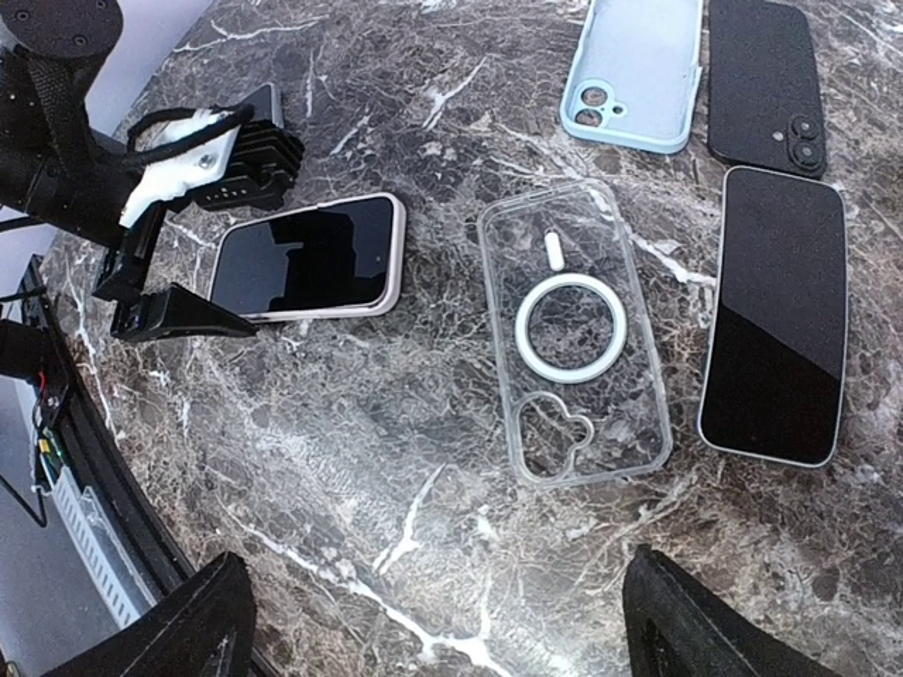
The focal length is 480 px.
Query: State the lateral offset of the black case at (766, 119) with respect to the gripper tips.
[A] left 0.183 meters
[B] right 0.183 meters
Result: B
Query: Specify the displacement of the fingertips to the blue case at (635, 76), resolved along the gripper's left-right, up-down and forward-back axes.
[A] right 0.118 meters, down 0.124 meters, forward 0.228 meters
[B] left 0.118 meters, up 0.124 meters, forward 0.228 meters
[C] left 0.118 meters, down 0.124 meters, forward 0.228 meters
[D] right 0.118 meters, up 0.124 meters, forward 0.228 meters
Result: D
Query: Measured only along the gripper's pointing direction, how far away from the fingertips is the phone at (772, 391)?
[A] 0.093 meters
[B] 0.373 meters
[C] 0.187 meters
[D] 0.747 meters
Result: A
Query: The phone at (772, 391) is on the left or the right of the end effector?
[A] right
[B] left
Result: A
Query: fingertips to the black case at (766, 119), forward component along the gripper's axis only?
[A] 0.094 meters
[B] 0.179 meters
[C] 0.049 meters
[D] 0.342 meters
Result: B
